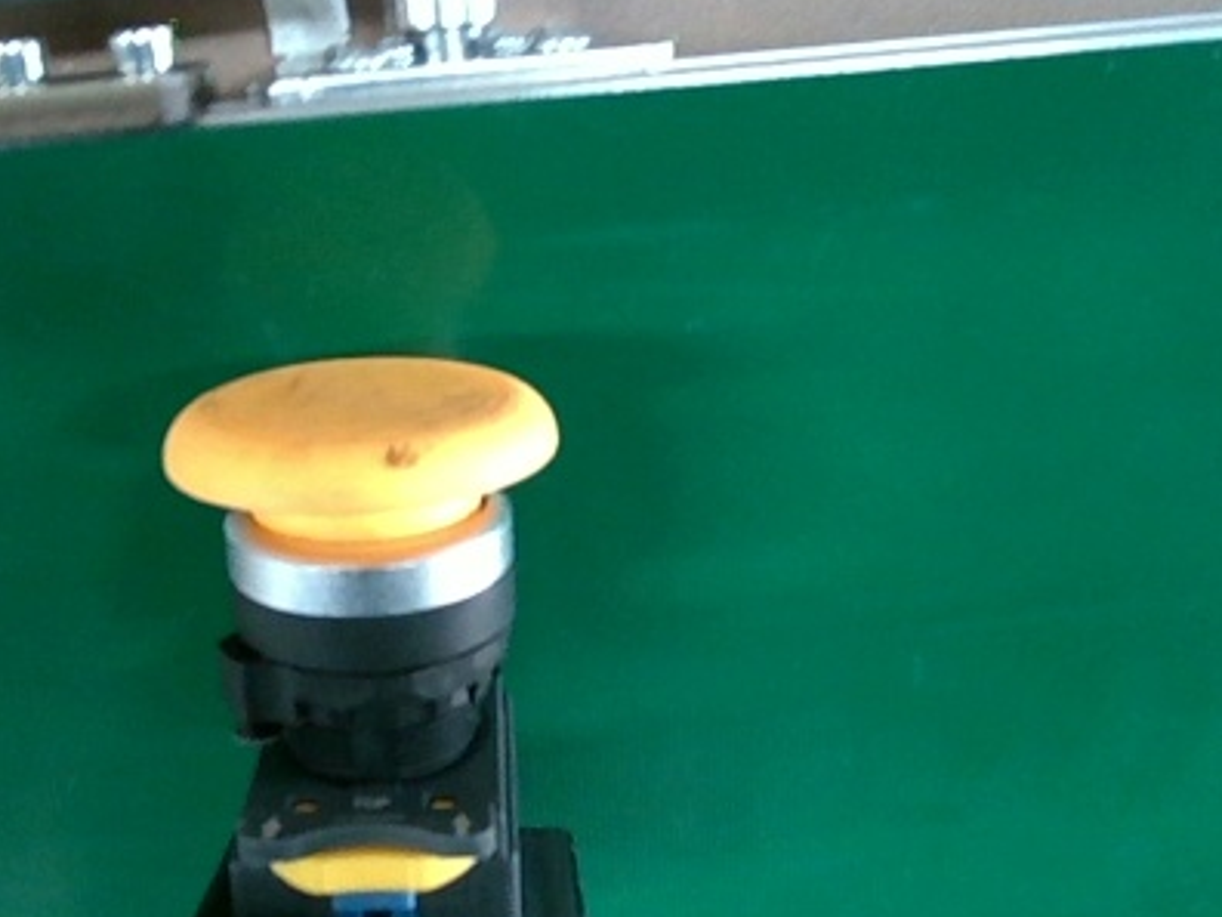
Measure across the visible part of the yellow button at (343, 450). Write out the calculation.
Physical size: about 3.8 cm
Edges: (165, 450), (553, 450)
Apparent size = 553 - 165 = 388 px
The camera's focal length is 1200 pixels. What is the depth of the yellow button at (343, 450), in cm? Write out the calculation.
Distance from the camera = focal length * physical size / apparent size = 1200 * 3.8 / 388 = 11.8 cm
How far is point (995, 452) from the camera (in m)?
0.159
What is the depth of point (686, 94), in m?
0.138
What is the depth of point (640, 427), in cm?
15.3
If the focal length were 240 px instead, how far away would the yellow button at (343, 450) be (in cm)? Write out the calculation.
Distance from the camera = focal length * physical size / apparent size = 240 * 3.8 / 388 = 2.4 cm
